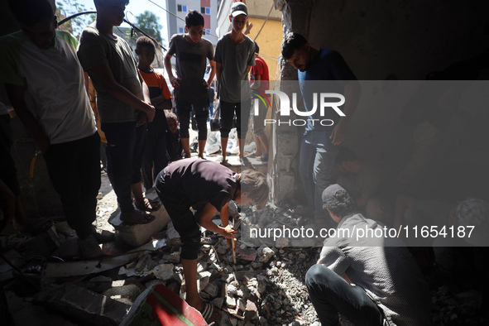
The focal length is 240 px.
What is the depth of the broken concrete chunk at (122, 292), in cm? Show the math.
Opposite edges: (104, 293), (144, 288)
Real size ≈ 34.8 cm
Size in pixels = √((144 − 104)² + (293 − 288)²) = 40 px
Depth = focal length × real size ÷ size in pixels = 240 × 34.8 ÷ 40 = 208.8 cm
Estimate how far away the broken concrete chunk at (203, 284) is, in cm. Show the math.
Opposite edges: (209, 276), (198, 291)
Real size ≈ 16.8 cm
Size in pixels = √((209 − 198)² + (291 − 276)²) = 19 px
Depth = focal length × real size ÷ size in pixels = 240 × 16.8 ÷ 19 = 212.2 cm
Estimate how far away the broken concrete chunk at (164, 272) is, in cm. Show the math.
Opposite edges: (152, 272), (174, 272)
Real size ≈ 20.6 cm
Size in pixels = 174 − 152 = 22 px
Depth = focal length × real size ÷ size in pixels = 240 × 20.6 ÷ 22 = 224.7 cm
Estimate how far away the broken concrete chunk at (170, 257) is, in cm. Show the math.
Opposite edges: (161, 257), (180, 257)
Real size ≈ 18.9 cm
Size in pixels = 180 − 161 = 19 px
Depth = focal length × real size ÷ size in pixels = 240 × 18.9 ÷ 19 = 238.7 cm
